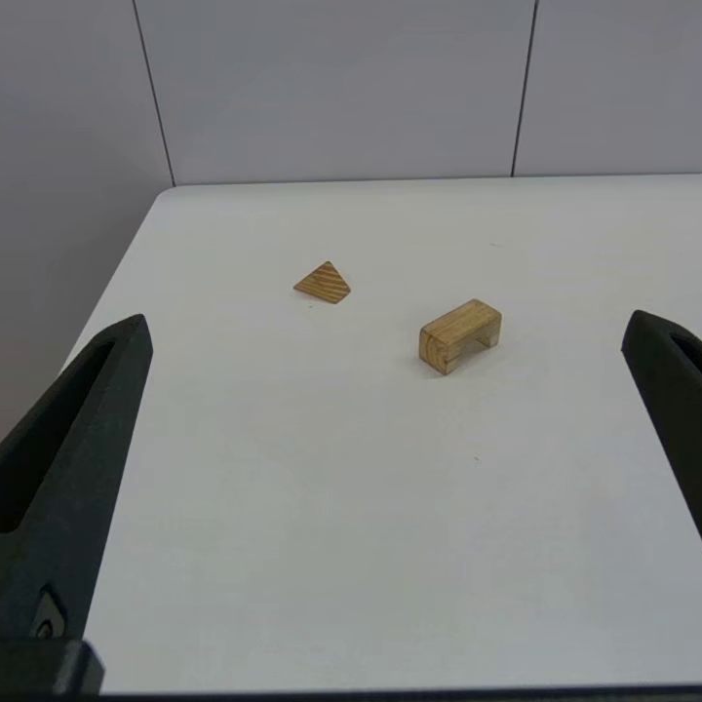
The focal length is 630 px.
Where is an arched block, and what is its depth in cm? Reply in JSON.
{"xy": [461, 335], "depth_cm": 46.6}
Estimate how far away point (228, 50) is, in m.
0.65
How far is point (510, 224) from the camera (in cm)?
64.8
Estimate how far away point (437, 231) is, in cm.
64.2
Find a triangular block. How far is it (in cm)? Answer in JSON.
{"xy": [323, 282], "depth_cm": 57.1}
